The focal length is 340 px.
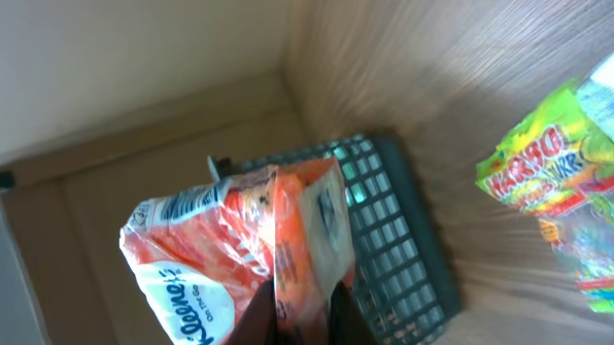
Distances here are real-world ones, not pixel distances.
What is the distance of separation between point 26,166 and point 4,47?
1.238 ft

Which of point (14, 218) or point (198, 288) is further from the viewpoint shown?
point (14, 218)

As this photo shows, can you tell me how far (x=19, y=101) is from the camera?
2.093ft

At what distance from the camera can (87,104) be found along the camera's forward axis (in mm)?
739

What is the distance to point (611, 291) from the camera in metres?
0.28

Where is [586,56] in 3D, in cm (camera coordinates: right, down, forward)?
(21.0, -8.8, 24.9)

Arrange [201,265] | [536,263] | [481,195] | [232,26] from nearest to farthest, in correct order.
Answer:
[201,265]
[536,263]
[481,195]
[232,26]

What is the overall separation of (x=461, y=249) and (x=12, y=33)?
0.74m

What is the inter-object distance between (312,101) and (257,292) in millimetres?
745

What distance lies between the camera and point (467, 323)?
0.53 metres

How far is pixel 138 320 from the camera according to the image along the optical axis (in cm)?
78.4

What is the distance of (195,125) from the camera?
2.960 feet

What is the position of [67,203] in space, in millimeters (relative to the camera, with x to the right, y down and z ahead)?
(-577, 74, 797)

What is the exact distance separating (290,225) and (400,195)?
0.45 m

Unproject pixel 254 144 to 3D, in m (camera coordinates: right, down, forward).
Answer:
(-0.145, -0.077, 0.931)

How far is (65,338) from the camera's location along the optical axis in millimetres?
744

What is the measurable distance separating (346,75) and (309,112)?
9.88 inches

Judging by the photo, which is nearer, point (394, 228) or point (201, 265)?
point (201, 265)

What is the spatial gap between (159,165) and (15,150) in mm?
312

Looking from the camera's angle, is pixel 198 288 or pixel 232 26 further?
pixel 232 26

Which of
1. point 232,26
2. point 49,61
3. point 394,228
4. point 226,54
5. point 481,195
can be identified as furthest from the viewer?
point 226,54

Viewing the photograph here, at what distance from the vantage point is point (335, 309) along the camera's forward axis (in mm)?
76

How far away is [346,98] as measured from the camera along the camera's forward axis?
2.079ft
